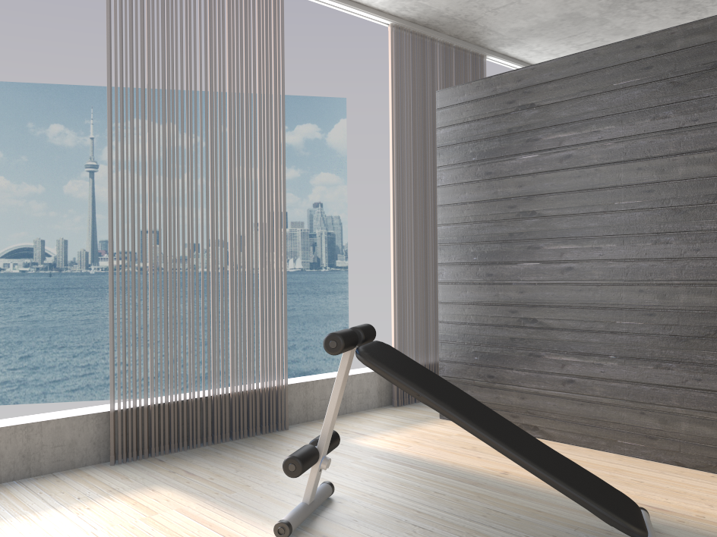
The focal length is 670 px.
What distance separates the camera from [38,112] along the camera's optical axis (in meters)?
31.0

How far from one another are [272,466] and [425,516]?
3.23 ft

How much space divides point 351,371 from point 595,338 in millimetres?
1805

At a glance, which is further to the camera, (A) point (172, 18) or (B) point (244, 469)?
(A) point (172, 18)

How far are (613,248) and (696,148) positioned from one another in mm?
628

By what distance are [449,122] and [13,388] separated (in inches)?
1246

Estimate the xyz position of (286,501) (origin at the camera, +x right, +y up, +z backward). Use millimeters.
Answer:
(-301, -982, -2832)

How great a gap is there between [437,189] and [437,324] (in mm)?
1169

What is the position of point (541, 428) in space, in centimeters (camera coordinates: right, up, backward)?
(104, -91, -382)

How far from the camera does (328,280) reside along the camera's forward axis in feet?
111

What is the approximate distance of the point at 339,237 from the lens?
111ft

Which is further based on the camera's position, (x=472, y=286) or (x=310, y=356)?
(x=310, y=356)

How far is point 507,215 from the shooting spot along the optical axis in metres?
3.99

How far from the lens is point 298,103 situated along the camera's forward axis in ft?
110

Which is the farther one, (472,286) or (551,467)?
(472,286)

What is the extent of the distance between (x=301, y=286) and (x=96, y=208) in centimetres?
1029

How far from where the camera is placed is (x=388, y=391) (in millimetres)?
4829

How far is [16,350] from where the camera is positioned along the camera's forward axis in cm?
3077

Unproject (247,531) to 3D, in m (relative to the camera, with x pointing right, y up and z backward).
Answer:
(-0.41, -0.98, -2.51)

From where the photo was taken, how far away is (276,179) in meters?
4.10

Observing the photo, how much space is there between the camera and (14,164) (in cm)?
3081

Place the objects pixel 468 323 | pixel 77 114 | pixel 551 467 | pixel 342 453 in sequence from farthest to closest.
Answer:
pixel 77 114 → pixel 468 323 → pixel 342 453 → pixel 551 467

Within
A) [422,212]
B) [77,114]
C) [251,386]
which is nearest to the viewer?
[251,386]
